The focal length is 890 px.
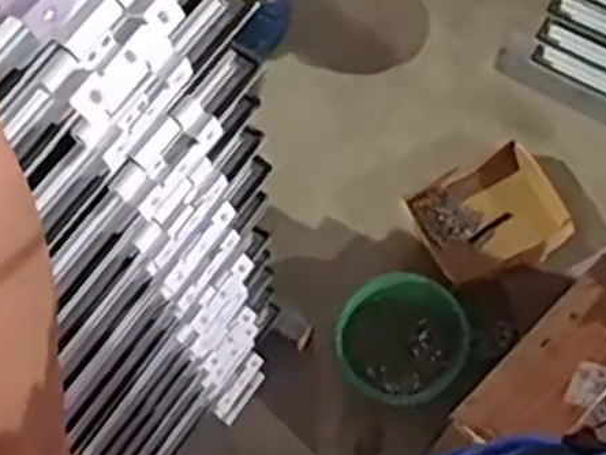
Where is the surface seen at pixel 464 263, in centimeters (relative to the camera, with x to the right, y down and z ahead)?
(28.6, 6.3, 156.1)

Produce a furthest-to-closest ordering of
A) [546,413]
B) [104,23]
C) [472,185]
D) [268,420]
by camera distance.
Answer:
1. [472,185]
2. [268,420]
3. [546,413]
4. [104,23]

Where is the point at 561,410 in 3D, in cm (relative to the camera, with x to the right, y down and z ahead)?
(37.9, 26.8, 128.9)

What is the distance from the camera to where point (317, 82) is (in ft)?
5.631

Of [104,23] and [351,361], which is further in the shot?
[351,361]

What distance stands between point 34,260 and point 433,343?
1.252 meters

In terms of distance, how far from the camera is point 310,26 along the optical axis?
1808 millimetres

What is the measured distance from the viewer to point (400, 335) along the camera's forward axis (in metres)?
1.502

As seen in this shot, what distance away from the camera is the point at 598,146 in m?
1.724

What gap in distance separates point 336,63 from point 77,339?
3.705ft

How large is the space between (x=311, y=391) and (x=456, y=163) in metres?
0.505

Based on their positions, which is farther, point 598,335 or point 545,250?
point 545,250

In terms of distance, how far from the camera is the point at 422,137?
166.0 centimetres

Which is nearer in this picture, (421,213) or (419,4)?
(421,213)

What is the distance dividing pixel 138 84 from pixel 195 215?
17.2 centimetres

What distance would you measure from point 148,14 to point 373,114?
1144mm

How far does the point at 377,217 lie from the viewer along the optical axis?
5.335ft

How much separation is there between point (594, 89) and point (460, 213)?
1.086 feet

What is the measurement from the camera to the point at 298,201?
162.1 centimetres

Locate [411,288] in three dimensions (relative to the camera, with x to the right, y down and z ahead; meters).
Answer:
(0.184, 0.104, 1.498)

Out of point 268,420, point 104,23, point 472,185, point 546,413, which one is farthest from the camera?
point 472,185

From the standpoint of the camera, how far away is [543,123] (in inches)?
68.54

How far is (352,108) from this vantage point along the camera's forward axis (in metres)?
1.688
